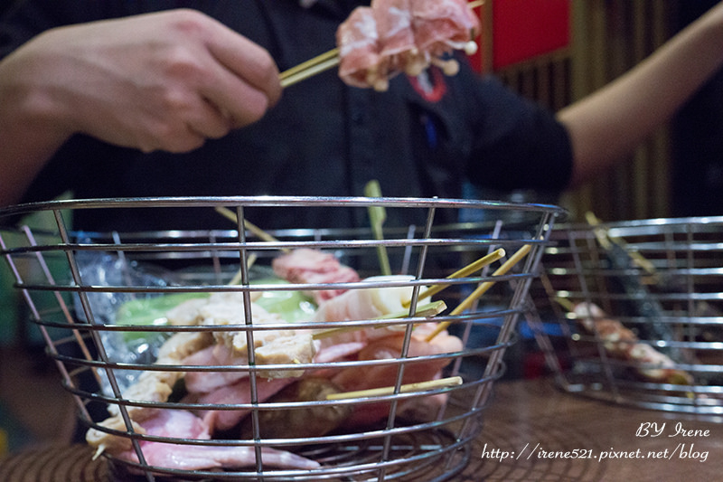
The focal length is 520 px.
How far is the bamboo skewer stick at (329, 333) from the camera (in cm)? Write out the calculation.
Edge pixels: (315, 339), (447, 306)
Real size ≈ 7.8 cm
Size in pixels = √((447 − 315)² + (339 − 306)²) = 136 px
Depth = focal length × real size / size in pixels = 520 × 7.8 / 136 = 29.8 cm
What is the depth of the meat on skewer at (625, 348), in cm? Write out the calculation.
Edge pixels: (575, 304), (687, 384)
Real size ≈ 15.0 cm
Size in pixels = √((687 − 575)² + (384 − 304)²) = 138 px
Depth = focal length × real size / size in pixels = 520 × 15.0 / 138 = 56.5 cm
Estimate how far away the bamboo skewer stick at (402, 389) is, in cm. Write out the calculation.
Edge pixels: (328, 400), (462, 380)
Real size ≈ 8.0 cm
Size in pixels = √((462 − 328)² + (400 − 380)²) = 135 px
Depth = focal length × real size / size in pixels = 520 × 8.0 / 135 = 30.8 cm
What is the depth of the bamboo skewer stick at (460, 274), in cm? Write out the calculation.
Edge pixels: (403, 306), (505, 251)
Real size ≈ 6.6 cm
Size in pixels = √((505 − 403)² + (306 − 251)²) = 116 px
Depth = focal length × real size / size in pixels = 520 × 6.6 / 116 = 29.6 cm
